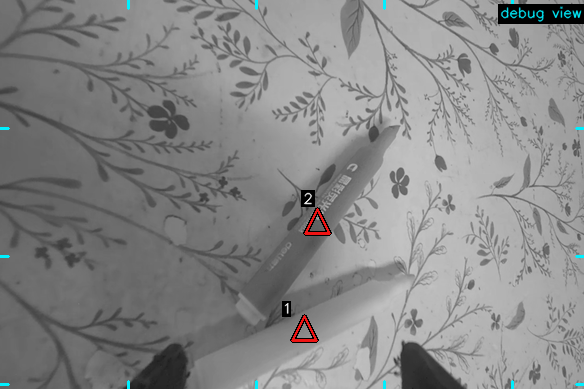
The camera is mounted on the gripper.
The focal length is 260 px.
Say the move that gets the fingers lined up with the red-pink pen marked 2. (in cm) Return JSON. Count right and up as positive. {"right_cm": 1.1, "up_cm": 2.7}
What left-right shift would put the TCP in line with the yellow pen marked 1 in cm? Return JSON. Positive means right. {"right_cm": 0.5}
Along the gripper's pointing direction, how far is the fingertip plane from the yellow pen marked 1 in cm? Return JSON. {"estimate_cm": 2.2}
